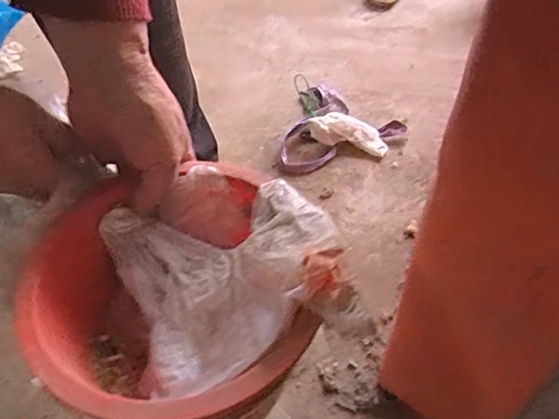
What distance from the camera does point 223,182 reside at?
38.1cm

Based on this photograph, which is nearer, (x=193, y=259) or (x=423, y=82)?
(x=193, y=259)

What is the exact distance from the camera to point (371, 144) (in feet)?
2.391

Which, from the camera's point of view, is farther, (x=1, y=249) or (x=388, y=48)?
(x=388, y=48)

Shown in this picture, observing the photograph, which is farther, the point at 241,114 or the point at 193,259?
the point at 241,114

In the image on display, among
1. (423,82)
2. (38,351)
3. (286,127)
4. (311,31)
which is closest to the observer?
(38,351)

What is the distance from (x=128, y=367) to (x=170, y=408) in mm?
112

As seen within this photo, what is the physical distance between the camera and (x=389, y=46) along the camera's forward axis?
0.906 meters

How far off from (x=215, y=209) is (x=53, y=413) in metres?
0.281

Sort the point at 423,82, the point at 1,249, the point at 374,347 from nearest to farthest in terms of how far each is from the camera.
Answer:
the point at 1,249 → the point at 374,347 → the point at 423,82

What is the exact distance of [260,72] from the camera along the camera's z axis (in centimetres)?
85.8

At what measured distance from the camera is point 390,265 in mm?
627

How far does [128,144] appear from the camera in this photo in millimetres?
357

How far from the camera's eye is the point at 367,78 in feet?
2.750

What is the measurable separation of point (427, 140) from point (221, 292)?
0.504 m

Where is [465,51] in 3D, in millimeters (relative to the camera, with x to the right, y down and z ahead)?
(304, -259, 885)

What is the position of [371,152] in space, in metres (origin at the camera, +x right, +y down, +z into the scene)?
(0.124, -0.077, 0.727)

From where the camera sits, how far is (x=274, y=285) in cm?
31.0

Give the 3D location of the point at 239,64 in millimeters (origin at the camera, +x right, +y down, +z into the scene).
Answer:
(-65, -235, 874)

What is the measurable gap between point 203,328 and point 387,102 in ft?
1.803

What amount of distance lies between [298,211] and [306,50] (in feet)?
1.995

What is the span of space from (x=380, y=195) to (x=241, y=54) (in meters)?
0.371

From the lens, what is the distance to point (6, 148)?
1.063 ft
